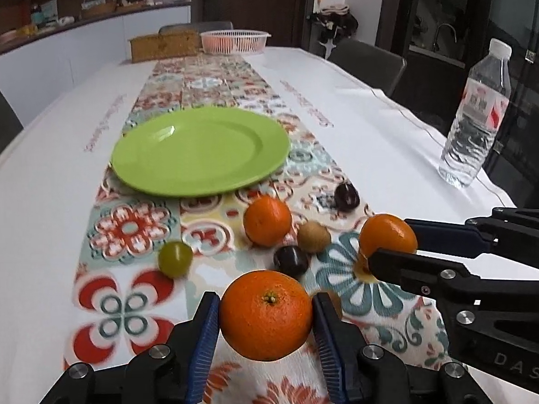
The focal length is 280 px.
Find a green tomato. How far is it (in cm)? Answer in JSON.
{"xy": [176, 255], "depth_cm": 19.8}
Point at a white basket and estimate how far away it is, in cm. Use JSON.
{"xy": [219, 40], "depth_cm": 82.9}
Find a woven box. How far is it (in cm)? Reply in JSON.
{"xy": [183, 43], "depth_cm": 81.6}
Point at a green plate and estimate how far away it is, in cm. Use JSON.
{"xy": [201, 152], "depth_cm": 33.4}
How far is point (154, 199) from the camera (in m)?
0.274
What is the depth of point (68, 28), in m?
1.165
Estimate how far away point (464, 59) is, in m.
2.091
